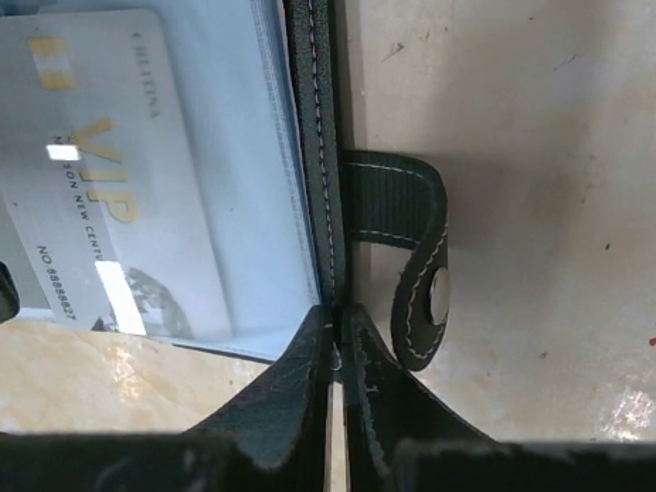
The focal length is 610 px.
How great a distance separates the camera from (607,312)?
126 millimetres

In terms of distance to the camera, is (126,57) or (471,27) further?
(126,57)

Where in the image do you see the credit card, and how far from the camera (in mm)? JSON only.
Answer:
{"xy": [97, 169], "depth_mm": 147}

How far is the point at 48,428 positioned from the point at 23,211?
0.368 feet

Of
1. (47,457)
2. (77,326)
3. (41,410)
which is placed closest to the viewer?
(47,457)

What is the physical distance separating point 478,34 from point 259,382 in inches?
2.82

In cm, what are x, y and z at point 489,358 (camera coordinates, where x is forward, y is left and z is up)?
(14.4, -3.8, -2.6)

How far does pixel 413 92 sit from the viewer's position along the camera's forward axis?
119mm

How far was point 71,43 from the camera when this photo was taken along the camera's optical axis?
0.433 feet

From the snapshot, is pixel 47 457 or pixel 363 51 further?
pixel 363 51

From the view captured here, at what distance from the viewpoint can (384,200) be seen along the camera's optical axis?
130mm

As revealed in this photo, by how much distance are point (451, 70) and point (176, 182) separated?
67 millimetres

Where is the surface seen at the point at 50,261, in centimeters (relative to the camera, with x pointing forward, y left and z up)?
(16.9, 7.5, -0.4)

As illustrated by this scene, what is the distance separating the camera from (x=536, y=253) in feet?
0.413

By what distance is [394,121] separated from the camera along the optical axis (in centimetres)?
12.3

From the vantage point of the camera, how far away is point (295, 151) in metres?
0.127

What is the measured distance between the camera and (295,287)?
0.146 m

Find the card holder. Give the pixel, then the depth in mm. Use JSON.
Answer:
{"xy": [316, 98], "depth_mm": 121}

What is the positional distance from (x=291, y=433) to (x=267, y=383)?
21 millimetres
